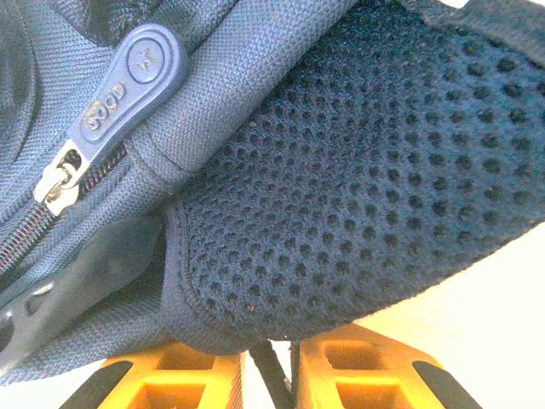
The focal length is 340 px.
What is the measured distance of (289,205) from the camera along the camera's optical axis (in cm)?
6.4

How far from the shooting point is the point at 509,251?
0.091m

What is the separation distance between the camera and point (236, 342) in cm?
6.1

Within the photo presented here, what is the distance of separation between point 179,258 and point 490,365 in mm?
91

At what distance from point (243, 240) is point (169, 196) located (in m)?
0.020

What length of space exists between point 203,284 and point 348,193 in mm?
31

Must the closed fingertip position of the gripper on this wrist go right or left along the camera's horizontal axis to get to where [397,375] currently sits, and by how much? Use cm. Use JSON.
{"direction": "right", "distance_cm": 2.2}

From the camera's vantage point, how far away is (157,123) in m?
0.065

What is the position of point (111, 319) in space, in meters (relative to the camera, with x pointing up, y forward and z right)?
(-0.024, 0.068, -0.032)

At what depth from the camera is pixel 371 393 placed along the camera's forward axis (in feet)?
0.195

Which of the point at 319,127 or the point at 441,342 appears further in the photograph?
the point at 441,342

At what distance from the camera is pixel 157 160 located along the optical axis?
66mm

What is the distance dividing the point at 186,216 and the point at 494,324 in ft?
0.291

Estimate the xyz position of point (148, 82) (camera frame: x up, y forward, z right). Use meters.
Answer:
(0.022, 0.062, -0.023)

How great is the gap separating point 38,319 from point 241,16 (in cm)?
7.0

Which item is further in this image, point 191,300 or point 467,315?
point 467,315

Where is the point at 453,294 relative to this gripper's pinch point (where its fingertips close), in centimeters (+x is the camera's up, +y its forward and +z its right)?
(0.8, 0.1, 5.1)

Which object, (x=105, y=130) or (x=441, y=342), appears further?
(x=441, y=342)

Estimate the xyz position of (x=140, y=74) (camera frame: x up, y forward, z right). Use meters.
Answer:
(0.024, 0.063, -0.025)

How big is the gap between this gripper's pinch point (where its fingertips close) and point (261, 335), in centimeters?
3.4

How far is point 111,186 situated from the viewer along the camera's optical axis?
70 mm

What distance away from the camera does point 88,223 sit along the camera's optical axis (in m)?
0.071

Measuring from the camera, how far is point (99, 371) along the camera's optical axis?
0.198ft
